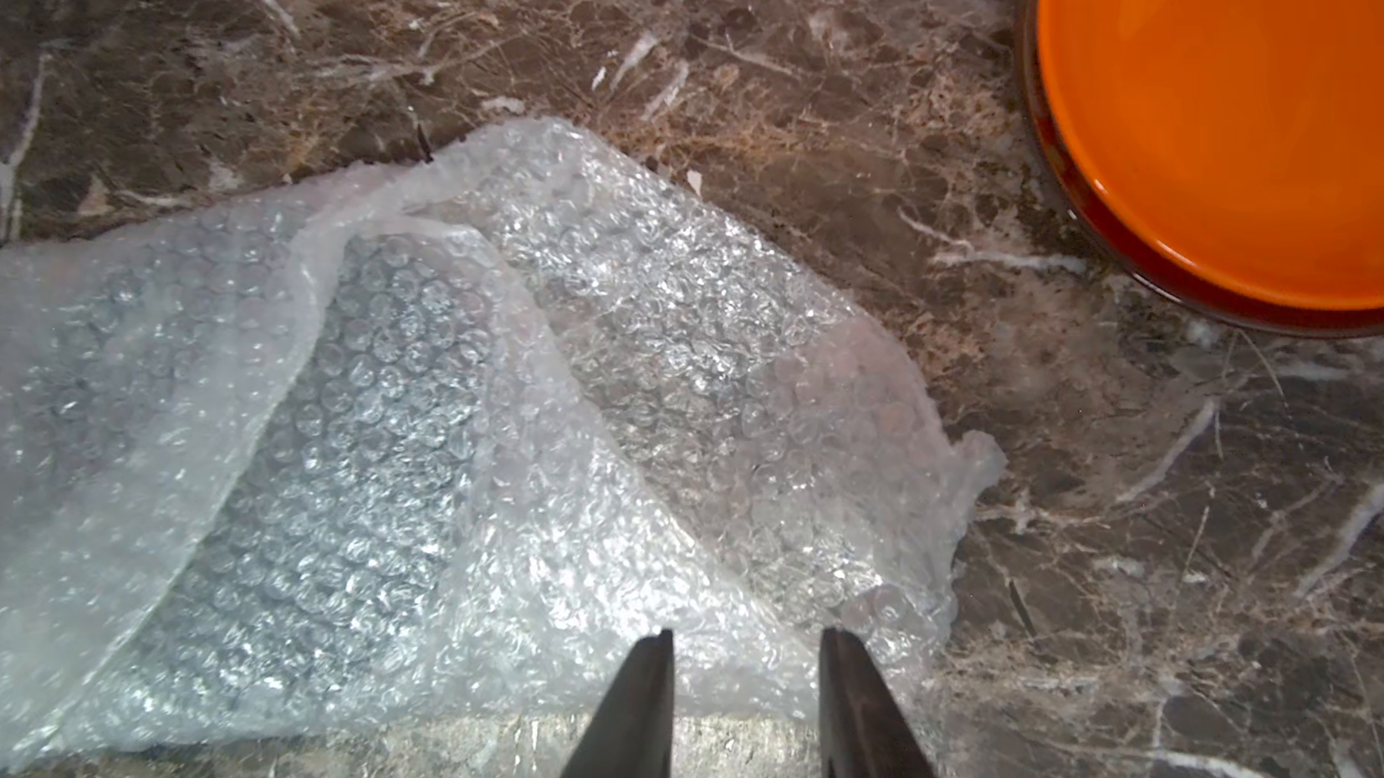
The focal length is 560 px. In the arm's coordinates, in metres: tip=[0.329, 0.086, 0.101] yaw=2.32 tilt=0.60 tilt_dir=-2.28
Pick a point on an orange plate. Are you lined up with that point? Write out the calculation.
Orange plate: at (1294, 0)
Going straight down, the gripper lands at: (760, 551)
Gap right in the picture: about 0.161 m
Gap up in the picture: about 0.158 m
Picture right, in the arm's axes = (cos(yaw), sin(yaw)) = (cos(2.32), sin(2.32)) = (-0.681, 0.732)
Picture up, in the arm's axes = (-sin(yaw), cos(yaw)) = (-0.732, -0.681)
Move = gap right * picture right + gap up * picture up = 0.161 * (-0.681, 0.732) + 0.158 * (-0.732, -0.681) = (-0.225, 0.010) m
Target = tip + move = (0.329, 0.086) + (-0.225, 0.010) = (0.104, 0.096) m
Distance to move = sqrt((-0.225)^2 + 0.010^2) = 0.225 m
Lined up (within 0.02 m)? 0.225 >= 0.02, so no
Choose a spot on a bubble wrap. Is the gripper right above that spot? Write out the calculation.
Bubble wrap: at (375, 434)
Going straight down, the gripper lands at: (760, 551)
Gap right in the picture: about -0.134 m
Gap up in the picture: about 0.034 m
Picture right, in the arm's axes = (cos(yaw), sin(yaw)) = (cos(2.32), sin(2.32)) = (-0.681, 0.732)
Picture up, in the arm's axes = (-sin(yaw), cos(yaw)) = (-0.732, -0.681)
Move = gap right * picture right + gap up * picture up = -0.134 * (-0.681, 0.732) + 0.034 * (-0.732, -0.681) = (0.066, -0.121) m
Target = tip + move = (0.329, 0.086) + (0.066, -0.121) = (0.395, -0.035) m
Distance to move = sqrt(0.066^2 + (-0.121)^2) = 0.138 m
Lined up (within 0.02 m)? 0.138 >= 0.02, so no
